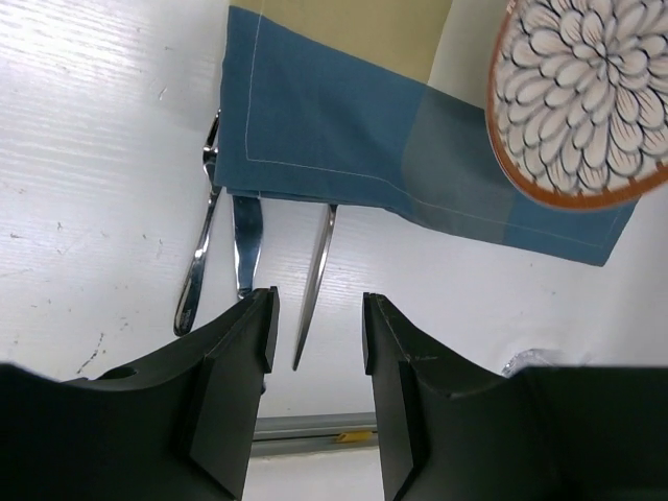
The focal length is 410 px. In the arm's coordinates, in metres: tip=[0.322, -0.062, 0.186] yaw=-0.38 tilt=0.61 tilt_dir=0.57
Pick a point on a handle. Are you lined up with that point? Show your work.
Handle: pixel (186, 310)
Spot straight below the gripper: (237, 191)
Gap right in the picture ≈ -0.048 m
Gap up in the picture ≈ -0.092 m
Picture right, in the arm's axes = (cos(yaw), sin(yaw)) = (cos(-0.38), sin(-0.38)) = (0.929, -0.371)
Picture up, in the arm's axes = (-sin(yaw), cos(yaw)) = (0.371, 0.929)
Move = gap right * picture right + gap up * picture up = -0.048 * (0.929, -0.371) + (-0.092) * (0.371, 0.929) = (-0.079, -0.068) m
New position = tip + move = (0.322, -0.062) + (-0.079, -0.068) = (0.243, -0.130) m
Length of the move = sqrt((-0.079)^2 + (-0.068)^2) = 0.104 m
Lined up (within 0.02 m)? 0.104 >= 0.02, so no
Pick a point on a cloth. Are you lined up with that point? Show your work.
Cloth: pixel (353, 98)
Spot straight below the gripper: (237, 191)
Gap right in the picture ≈ 0.088 m
Gap up in the picture ≈ 0.063 m
Picture right, in the arm's axes = (cos(yaw), sin(yaw)) = (cos(-0.38), sin(-0.38)) = (0.929, -0.371)
Picture up, in the arm's axes = (-sin(yaw), cos(yaw)) = (0.371, 0.929)
Move = gap right * picture right + gap up * picture up = 0.088 * (0.929, -0.371) + 0.063 * (0.371, 0.929) = (0.105, 0.026) m
New position = tip + move = (0.322, -0.062) + (0.105, 0.026) = (0.427, -0.036) m
Length of the move = sqrt(0.105^2 + 0.026^2) = 0.108 m
Lined up (within 0.02 m)? 0.108 >= 0.02, so no
